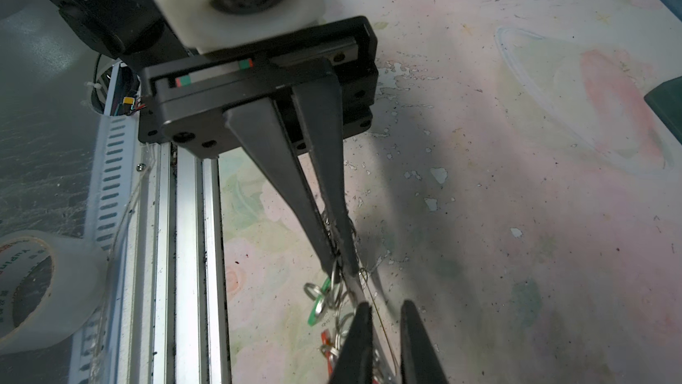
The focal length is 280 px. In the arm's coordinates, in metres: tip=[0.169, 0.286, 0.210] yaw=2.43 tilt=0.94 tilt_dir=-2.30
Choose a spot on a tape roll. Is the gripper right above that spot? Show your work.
Tape roll: pixel (83, 273)
Going straight down, the gripper lands at: (376, 311)
Offset right in the picture ≈ -0.271 m
Offset up in the picture ≈ 0.033 m
Picture right, in the arm's axes = (cos(yaw), sin(yaw)) = (cos(2.43), sin(2.43)) = (-0.757, 0.653)
Picture up, in the arm's axes = (-sin(yaw), cos(yaw)) = (-0.653, -0.757)
Move = offset right × picture right + offset up × picture up = -0.271 × (-0.757, 0.653) + 0.033 × (-0.653, -0.757) = (0.184, -0.202) m
Goal = tip + move = (0.169, 0.286) + (0.184, -0.202) = (0.353, 0.084) m
Length of the move = √(0.184² + (-0.202)²) = 0.273 m
Lined up (within 0.02 m)? 0.273 ≥ 0.02, so no
